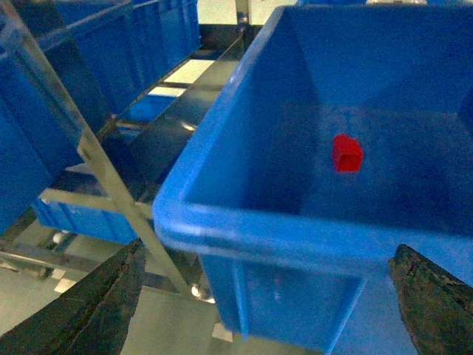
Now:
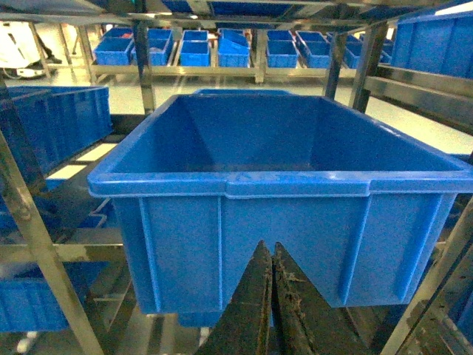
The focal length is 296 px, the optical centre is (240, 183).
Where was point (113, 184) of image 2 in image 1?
[191, 234]
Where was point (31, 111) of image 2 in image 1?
[111, 30]
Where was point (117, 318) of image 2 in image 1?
hidden
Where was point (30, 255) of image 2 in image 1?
[115, 207]
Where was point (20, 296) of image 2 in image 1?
[118, 218]
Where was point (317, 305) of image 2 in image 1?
on the gripper
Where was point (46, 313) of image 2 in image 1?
hidden
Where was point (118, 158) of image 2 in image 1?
[202, 158]
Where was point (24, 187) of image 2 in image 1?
[99, 148]
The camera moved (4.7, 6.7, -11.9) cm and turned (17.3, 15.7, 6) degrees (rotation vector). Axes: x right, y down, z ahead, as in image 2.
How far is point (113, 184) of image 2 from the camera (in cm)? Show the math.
Same point in image 1: (191, 234)
Lens distortion: small
Corrected for the turn = (191, 234) rotated by (-17.3, -15.7, -6) degrees = (102, 356)
Parallax in y = 356 - 184 = 172 px
Pixels from centre = 356 - 183 = 173 px
Depth = (focal length * move down - pixels from centre * move ahead) / parallax = (296 * 6.7 - 173 * (-11.9)) / 172 = (1983.2 - (-2058.7)) / 172 = 4041.9 / 172 = 23.5 cm
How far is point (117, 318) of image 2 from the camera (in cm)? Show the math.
Same point in image 1: hidden, so can't triangulate
Estimated depth: about 75.6 cm
